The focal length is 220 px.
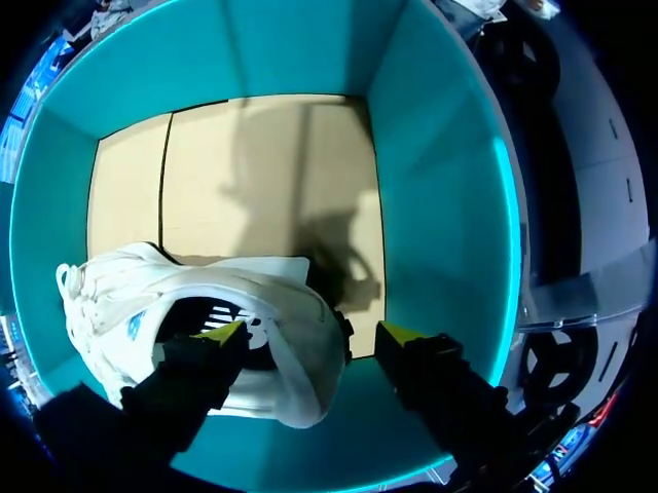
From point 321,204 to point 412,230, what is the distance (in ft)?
0.273

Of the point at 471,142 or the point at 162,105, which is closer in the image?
the point at 471,142

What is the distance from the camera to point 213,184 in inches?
6.90

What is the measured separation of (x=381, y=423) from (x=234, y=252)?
17.9 centimetres

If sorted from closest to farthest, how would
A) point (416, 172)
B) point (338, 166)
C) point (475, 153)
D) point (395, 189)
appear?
point (475, 153) < point (416, 172) < point (395, 189) < point (338, 166)

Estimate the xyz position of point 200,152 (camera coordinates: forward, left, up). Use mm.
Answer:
(173, 117, 91)

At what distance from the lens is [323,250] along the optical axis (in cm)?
19.0

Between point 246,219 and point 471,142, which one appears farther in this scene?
point 246,219

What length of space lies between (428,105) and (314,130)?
116 mm

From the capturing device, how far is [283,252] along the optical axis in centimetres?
18.6

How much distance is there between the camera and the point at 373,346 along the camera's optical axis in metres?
0.194

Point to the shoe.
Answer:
(279, 289)

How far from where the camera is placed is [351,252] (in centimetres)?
19.4

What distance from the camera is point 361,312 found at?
0.636 ft

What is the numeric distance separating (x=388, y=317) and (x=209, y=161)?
225 millimetres

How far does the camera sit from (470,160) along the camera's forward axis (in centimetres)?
8.0

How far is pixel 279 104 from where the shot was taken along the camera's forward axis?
0.183 meters

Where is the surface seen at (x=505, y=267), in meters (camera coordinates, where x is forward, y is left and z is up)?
(0.065, -0.075, -0.009)

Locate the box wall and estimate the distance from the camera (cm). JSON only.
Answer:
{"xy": [432, 185], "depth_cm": 11.5}
